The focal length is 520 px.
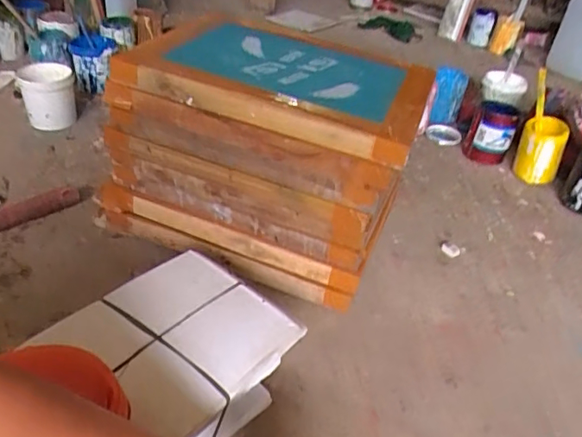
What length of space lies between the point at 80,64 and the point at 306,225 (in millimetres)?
819

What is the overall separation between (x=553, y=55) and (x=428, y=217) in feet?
3.336

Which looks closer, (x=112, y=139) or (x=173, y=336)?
(x=173, y=336)

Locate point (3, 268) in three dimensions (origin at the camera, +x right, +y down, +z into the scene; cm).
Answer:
(-47.1, 8.1, 84.2)

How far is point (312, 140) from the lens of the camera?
0.705 m

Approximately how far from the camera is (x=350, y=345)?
0.796 metres

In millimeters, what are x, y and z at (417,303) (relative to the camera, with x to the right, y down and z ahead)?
(216, 146, 882)

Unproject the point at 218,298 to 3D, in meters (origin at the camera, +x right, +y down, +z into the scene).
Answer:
(-0.094, 0.104, 0.671)

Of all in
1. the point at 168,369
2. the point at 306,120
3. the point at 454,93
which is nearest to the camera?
the point at 168,369

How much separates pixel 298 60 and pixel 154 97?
242 mm

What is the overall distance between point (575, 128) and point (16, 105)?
125.9 cm

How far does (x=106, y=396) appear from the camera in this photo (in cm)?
44.5

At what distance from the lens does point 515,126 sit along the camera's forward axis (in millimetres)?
1160

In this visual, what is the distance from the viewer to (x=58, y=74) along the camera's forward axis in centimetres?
111.8

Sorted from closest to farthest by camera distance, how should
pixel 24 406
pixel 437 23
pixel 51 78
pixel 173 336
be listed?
1. pixel 24 406
2. pixel 173 336
3. pixel 51 78
4. pixel 437 23

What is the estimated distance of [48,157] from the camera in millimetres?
1091

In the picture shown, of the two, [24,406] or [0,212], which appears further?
[0,212]

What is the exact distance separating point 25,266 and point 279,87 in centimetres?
51.2

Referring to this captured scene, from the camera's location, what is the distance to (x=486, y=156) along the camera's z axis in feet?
4.078

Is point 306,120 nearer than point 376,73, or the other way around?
point 306,120

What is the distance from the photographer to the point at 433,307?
2.872 ft

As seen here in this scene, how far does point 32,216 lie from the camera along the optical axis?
935 mm

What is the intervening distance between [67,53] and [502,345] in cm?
119.1
